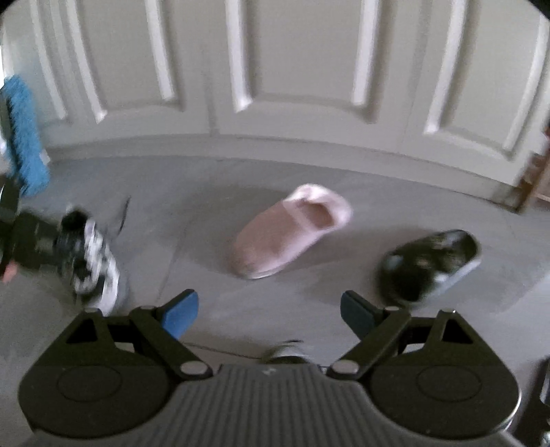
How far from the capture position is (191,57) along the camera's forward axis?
0.386 m

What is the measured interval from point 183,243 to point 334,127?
36.5 centimetres

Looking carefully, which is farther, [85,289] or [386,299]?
[386,299]

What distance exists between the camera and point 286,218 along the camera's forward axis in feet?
1.334

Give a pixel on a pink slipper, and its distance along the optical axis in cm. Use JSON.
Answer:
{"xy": [289, 230], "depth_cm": 39.4}

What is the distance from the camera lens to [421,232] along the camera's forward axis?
18.15 inches

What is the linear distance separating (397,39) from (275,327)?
506mm

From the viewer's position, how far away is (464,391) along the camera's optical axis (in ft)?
0.125

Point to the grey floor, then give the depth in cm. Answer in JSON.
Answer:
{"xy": [193, 213], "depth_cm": 49.0}

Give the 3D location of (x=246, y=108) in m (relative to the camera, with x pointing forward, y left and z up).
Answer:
(0.467, 0.053, 0.244)

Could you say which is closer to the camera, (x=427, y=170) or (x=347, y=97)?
(x=347, y=97)

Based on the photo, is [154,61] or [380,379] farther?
[154,61]

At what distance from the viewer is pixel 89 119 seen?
50.1 centimetres

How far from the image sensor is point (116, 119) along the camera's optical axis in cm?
50.4

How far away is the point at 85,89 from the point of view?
430mm

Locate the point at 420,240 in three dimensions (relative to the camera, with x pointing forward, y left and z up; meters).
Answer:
(0.382, -0.246, -0.015)

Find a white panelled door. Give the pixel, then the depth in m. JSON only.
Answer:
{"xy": [275, 69], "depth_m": 0.395}

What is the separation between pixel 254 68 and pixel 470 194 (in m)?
0.610

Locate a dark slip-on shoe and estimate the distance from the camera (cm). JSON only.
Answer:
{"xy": [430, 265], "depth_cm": 33.6}

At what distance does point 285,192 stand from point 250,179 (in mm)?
87

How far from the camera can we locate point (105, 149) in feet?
1.969
